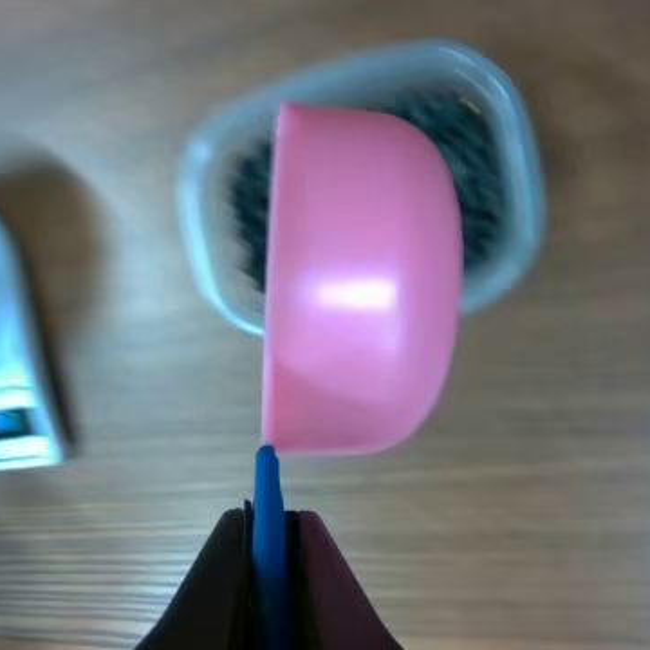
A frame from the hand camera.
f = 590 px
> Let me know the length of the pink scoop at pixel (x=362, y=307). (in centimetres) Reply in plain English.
The object referred to as the pink scoop at pixel (x=362, y=307) is roughly 7.0 centimetres long.
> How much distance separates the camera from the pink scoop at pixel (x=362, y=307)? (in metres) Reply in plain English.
From the viewpoint of this photo, the pink scoop at pixel (x=362, y=307) is 0.105 metres away.
